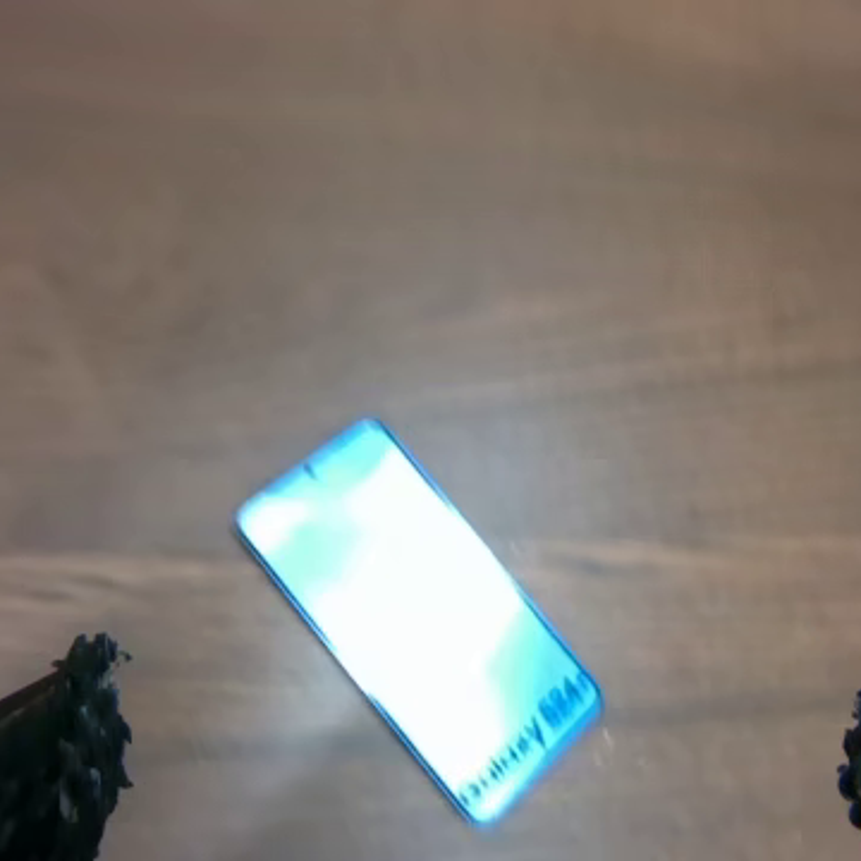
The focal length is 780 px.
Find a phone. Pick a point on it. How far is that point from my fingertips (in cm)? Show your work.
Where the fingertips would meet: pixel (489, 706), depth ~ 9.5 cm
Phone: pixel (402, 589), depth ~ 32.0 cm
Ahead = object depth - fingertip depth = 32.0 - 9.5 = 22.5 cm
Right of the fingertips ~ -3.8 cm
Down from the fingertips ~ 3.1 cm
Distance = sqrt(ahead**2 + right**2 + down**2) = sqrt(22.5**2 + (-3.8)**2 + 3.1**2) = 23.0 cm
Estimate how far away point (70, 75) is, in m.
0.356
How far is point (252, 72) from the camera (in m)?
0.382
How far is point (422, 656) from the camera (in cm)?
31.5
